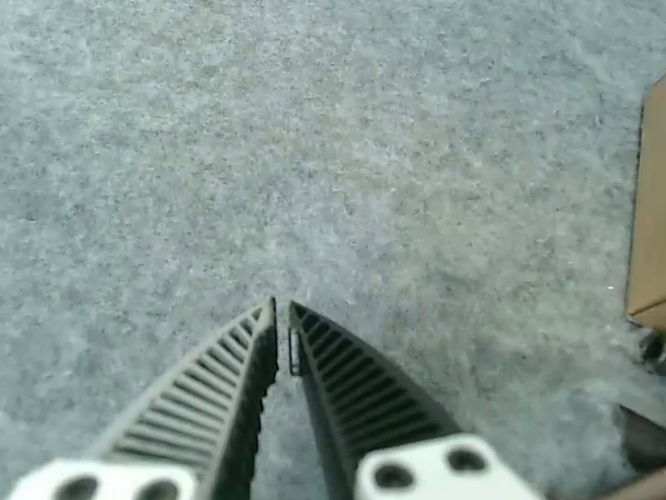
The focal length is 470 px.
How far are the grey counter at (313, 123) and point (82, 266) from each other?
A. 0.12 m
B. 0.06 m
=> A
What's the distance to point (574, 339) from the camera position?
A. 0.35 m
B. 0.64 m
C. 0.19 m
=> C
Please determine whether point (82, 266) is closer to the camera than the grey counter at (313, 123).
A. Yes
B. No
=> A
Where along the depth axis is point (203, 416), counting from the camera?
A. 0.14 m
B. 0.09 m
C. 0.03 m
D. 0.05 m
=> B
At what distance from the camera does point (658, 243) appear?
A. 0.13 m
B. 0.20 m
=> B
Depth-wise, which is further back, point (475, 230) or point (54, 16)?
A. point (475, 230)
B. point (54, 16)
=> B
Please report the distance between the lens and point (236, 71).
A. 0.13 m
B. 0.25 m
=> B
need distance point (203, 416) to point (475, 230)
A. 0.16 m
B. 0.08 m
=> A
